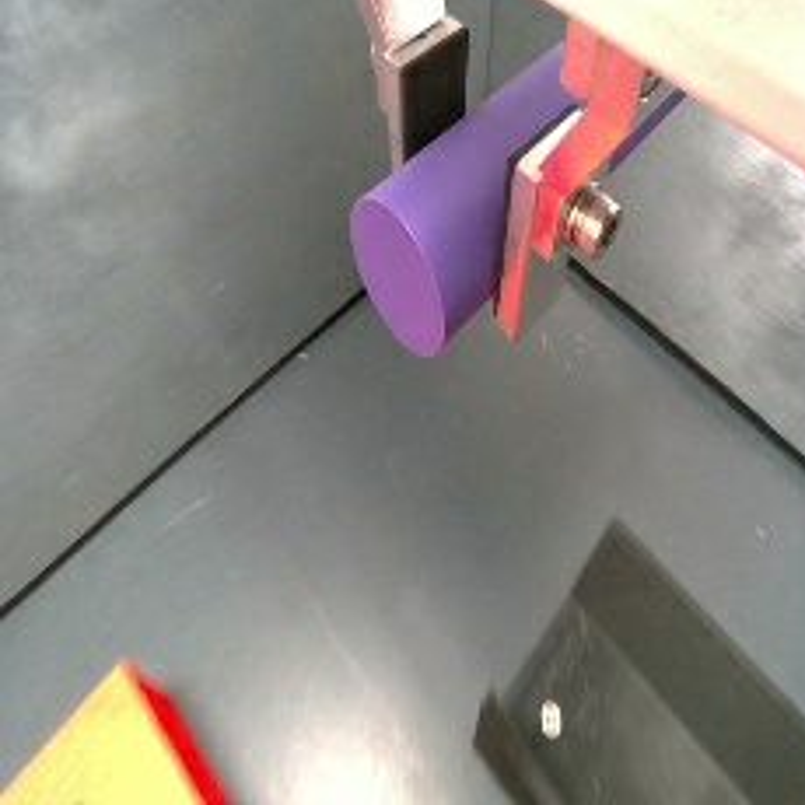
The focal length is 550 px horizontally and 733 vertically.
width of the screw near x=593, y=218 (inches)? 0.5 in.
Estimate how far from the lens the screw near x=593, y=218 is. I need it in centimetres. 12.3 cm.
